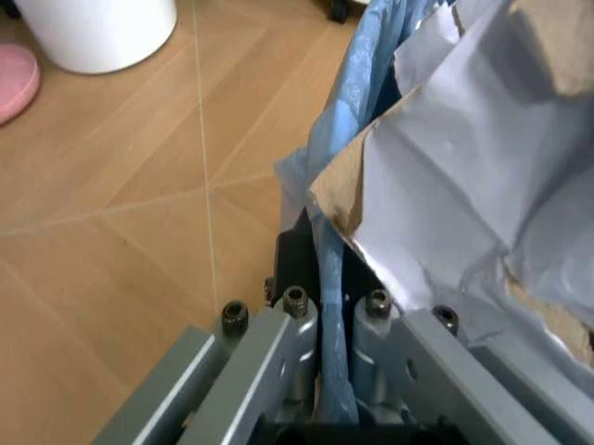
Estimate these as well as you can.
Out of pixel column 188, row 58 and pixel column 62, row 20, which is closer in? Pixel column 62, row 20.
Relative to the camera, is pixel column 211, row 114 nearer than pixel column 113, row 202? Nope.
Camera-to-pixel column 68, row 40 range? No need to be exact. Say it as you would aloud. Six hundred seventy-one millimetres.
